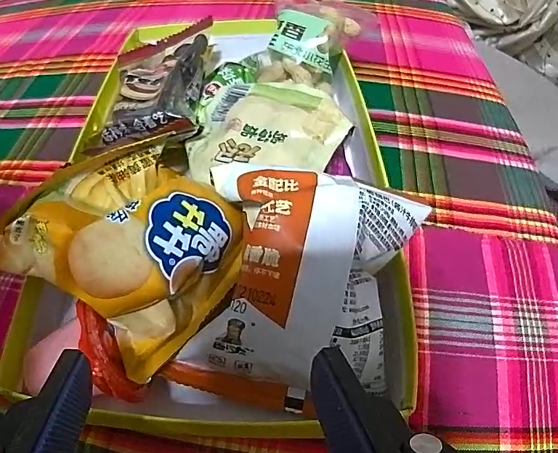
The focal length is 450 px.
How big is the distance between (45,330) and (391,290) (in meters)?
0.141

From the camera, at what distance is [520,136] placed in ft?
0.937

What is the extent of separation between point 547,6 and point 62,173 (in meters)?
0.793

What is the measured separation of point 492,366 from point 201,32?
0.752 ft

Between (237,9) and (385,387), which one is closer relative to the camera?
(385,387)

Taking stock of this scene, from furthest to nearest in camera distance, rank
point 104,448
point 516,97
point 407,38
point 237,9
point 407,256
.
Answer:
point 516,97 > point 237,9 > point 407,38 > point 407,256 > point 104,448

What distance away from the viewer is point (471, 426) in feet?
0.529

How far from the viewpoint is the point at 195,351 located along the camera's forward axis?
0.498 ft

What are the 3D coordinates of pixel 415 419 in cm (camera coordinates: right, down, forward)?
(5.8, 7.7, 16.4)

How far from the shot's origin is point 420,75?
12.93 inches

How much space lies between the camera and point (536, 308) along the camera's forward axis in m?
0.196

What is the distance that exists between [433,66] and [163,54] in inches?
8.72

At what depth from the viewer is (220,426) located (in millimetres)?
136

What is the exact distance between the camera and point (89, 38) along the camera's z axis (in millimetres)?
375

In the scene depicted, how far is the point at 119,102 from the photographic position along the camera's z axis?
21.2cm

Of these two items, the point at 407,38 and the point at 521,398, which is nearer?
the point at 521,398

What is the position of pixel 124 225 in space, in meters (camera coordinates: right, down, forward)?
(-0.053, -0.001, 0.147)
